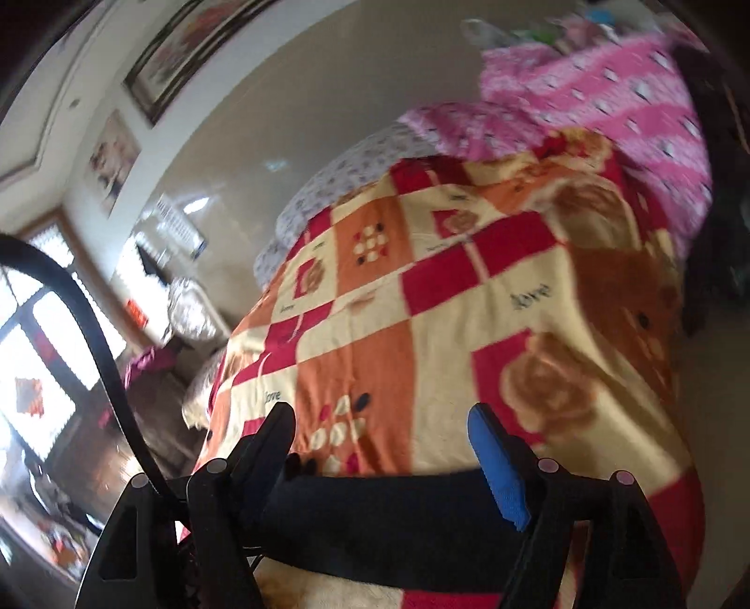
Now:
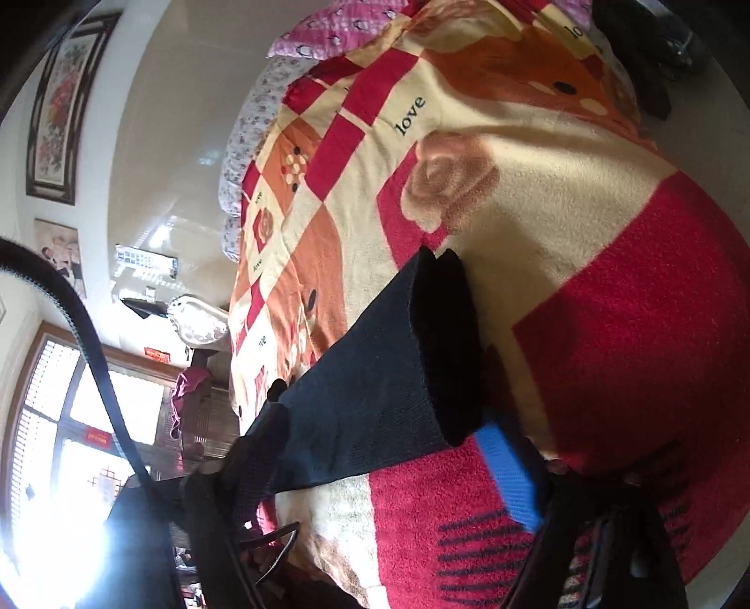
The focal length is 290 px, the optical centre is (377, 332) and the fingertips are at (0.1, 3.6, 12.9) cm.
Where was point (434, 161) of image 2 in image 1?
[545, 365]
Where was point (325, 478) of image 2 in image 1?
[344, 574]
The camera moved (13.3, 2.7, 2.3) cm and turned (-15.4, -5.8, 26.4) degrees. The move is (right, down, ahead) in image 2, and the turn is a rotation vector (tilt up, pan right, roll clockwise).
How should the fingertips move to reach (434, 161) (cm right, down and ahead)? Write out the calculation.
In image 1: (545, 365)
Lens distortion: too large to triangulate
Estimated depth ≈ 21.3 cm
Right of the camera ≈ 4.9 cm
Down from the camera ≈ -14.6 cm
From the fingertips = (right, down, depth) - fingertips = (4.9, -14.6, 21.3) - (0.1, 3.6, 12.9) = (4.8, -18.2, 8.4) cm
Would closing now pinch that exact spot? no
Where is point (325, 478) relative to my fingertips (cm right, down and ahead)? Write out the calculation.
In image 1: (344, 574)
Lens distortion: too large to triangulate
Estimated depth ≈ 22.6 cm
Right of the camera ≈ -4.5 cm
Down from the camera ≈ 12.7 cm
From the fingertips = (right, down, depth) - fingertips = (-4.5, 12.7, 22.6) - (0.1, 3.6, 12.9) = (-4.6, 9.1, 9.7) cm
Would closing now pinch that exact spot? no
